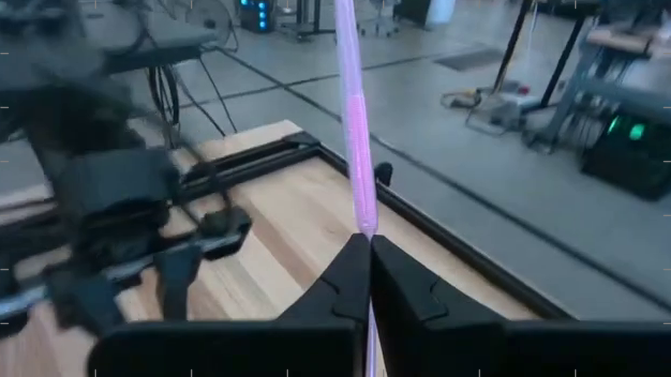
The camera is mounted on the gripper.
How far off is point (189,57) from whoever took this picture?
0.911m
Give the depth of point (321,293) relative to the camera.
0.068m
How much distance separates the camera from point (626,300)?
1.649m
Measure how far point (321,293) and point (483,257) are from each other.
0.503m
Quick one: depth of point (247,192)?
0.620m
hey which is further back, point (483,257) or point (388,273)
point (483,257)
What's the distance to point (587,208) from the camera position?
2.211m
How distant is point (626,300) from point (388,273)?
2.146m
